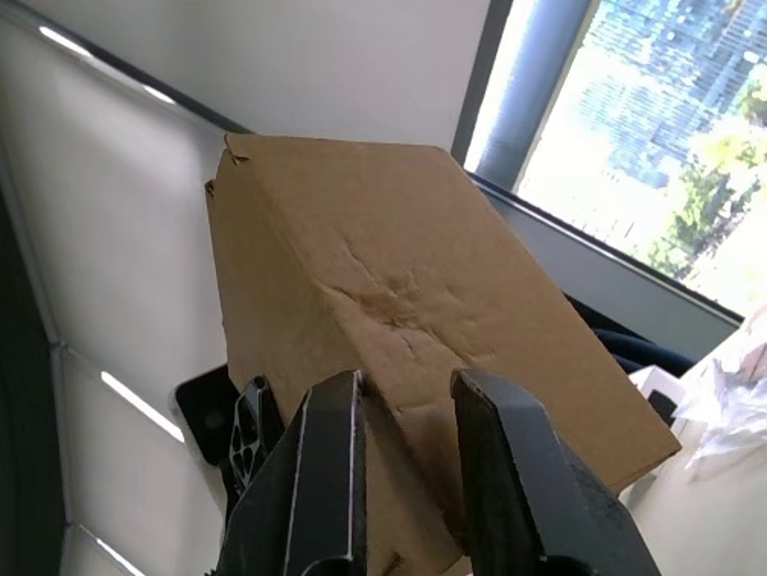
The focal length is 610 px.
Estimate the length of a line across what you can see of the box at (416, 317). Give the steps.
Actual size ~ 7.4 cm
Opposite edges: (277, 402), (526, 251)
Size in the image = sqrt((526 - 277)**2 + (402 - 251)**2) = 291 px
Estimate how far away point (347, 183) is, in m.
0.140
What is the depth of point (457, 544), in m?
0.093
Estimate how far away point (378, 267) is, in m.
0.125
